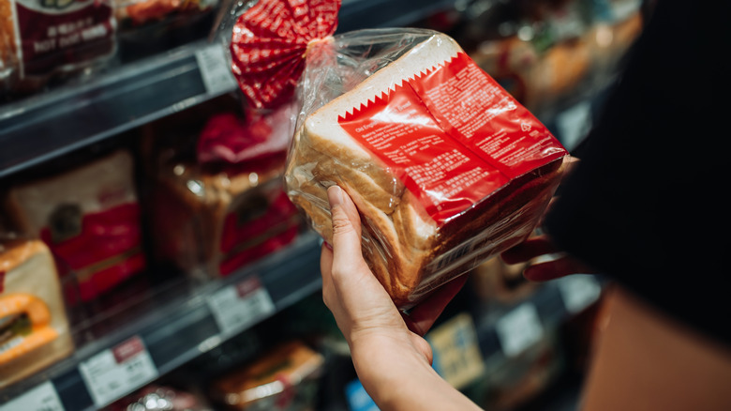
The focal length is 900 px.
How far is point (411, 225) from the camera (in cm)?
55.8
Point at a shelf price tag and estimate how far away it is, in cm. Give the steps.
Pixel: (117, 371)
Endpoints: (86, 388), (149, 354)
Span in pixels = √((149 - 86)² + (388 - 354)²) = 72 px
Real span ≈ 5.7 cm
Depth = focal length · real span / span in pixels = 900 · 5.7 / 72 = 71.2 cm
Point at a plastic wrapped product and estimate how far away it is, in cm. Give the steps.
Pixel: (421, 159)
Endpoints: (308, 64), (520, 240)
Span in pixels = √((520 - 308)² + (240 - 64)²) = 276 px
Real span ≈ 18.0 cm
Depth = focal length · real span / span in pixels = 900 · 18.0 / 276 = 58.7 cm
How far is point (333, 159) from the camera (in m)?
0.584
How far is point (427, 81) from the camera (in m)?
0.614
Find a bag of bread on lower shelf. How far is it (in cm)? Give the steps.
Pixel: (219, 190)
Endpoints: (206, 279), (227, 104)
Span in pixels = √((227 - 206)² + (279 - 104)²) = 176 px
Real span ≈ 16.1 cm
Depth = focal length · real span / span in pixels = 900 · 16.1 / 176 = 82.3 cm
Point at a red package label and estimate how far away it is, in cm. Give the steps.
Pixel: (453, 135)
Endpoints: (338, 120), (565, 152)
Span in pixels = √((565 - 338)² + (152 - 120)²) = 229 px
Real span ≈ 15.0 cm
Depth = focal length · real span / span in pixels = 900 · 15.0 / 229 = 59.0 cm
